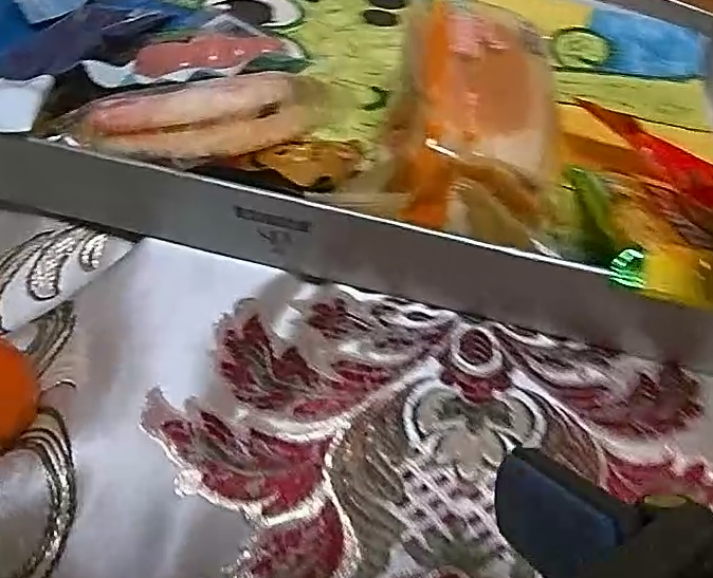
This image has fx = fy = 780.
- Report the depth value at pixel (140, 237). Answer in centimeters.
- about 26.7 centimeters
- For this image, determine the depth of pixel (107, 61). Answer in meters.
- about 0.284 meters
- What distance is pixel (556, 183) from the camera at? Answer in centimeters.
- about 24.0 centimeters
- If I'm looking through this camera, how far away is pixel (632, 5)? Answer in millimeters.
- about 402 millimeters
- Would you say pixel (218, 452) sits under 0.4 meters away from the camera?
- yes
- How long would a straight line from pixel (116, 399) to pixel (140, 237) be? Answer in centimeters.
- about 7.8 centimeters
